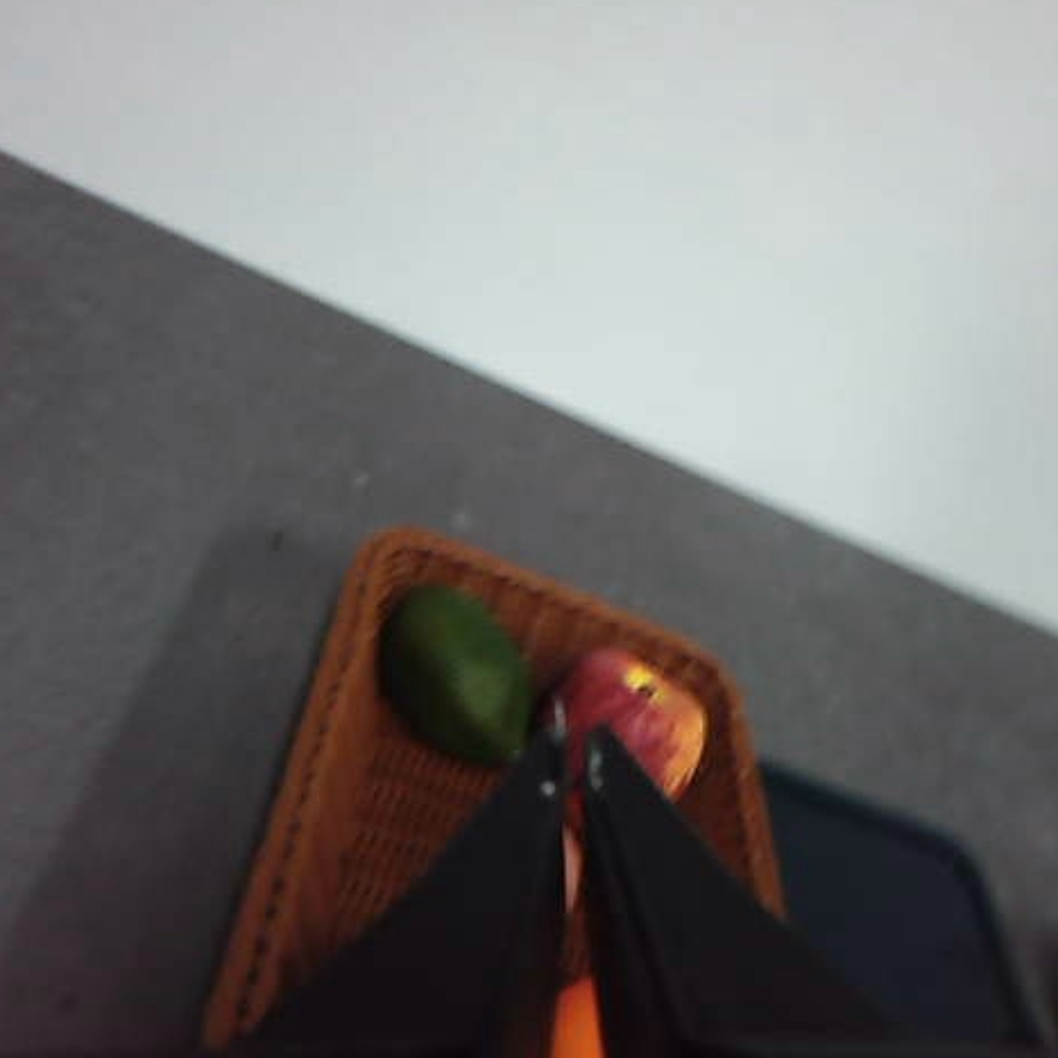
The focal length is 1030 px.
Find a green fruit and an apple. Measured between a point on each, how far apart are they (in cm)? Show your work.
Green fruit: pixel (456, 673), depth ≈ 42.5 cm
Apple: pixel (612, 689), depth ≈ 42.7 cm
Gap across the image ≈ 6.5 cm
Depth gap = 42.7 − 42.5 = 0.2 cm
Straight-line distance = √(gap across the image² + depth gap²) = √(6.5² + 0.2²) = 6.5 cm
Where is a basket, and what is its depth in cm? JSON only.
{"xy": [370, 803], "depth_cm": 41.2}
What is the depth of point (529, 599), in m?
0.488
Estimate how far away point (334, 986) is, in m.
0.075
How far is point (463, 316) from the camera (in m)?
0.750
